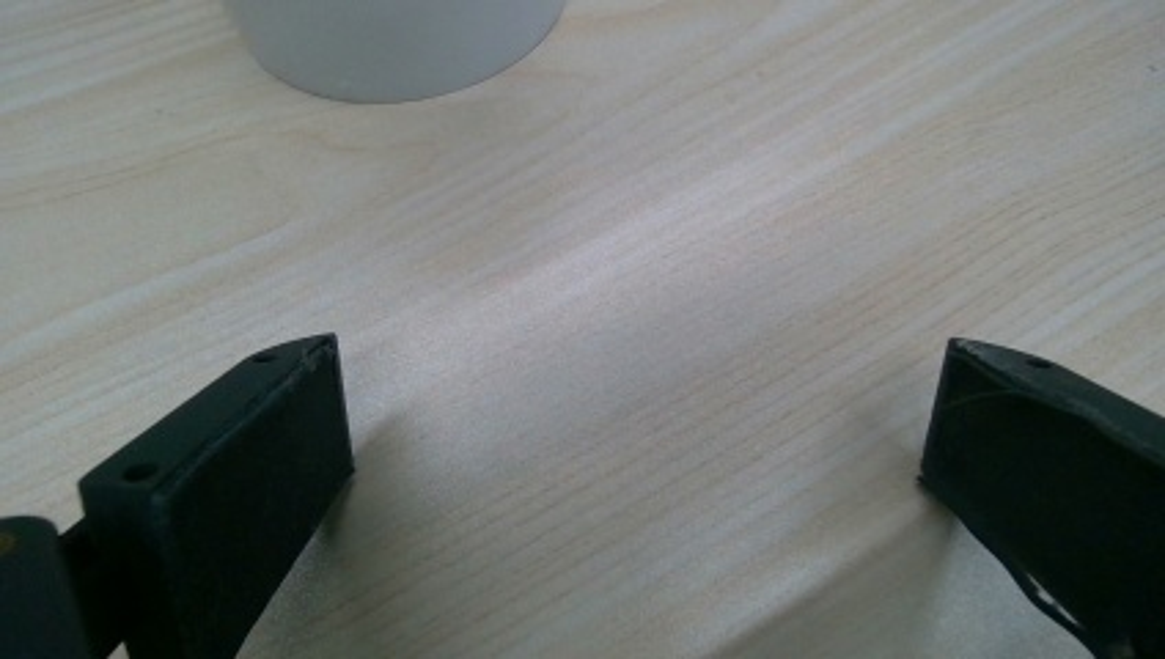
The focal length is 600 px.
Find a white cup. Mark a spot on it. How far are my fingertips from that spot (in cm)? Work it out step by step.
Where the fingertips would meet: at (633, 369), depth: about 11.4 cm
White cup: at (366, 50), depth: about 12.3 cm
Forward = object depth - fingertip depth = 12.3 - 11.4 = 0.9 cm
Right of the fingertips: about -5.4 cm
Down from the fingertips: about -6.5 cm
Straight-line distance = sqrt(forward^2 + right^2 + down^2) = sqrt(0.9^2 + (-5.4)^2 + (-6.5)^2) = 8.5 cm
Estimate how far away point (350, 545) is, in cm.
9.3
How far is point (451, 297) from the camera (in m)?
0.11
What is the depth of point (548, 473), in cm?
9.8
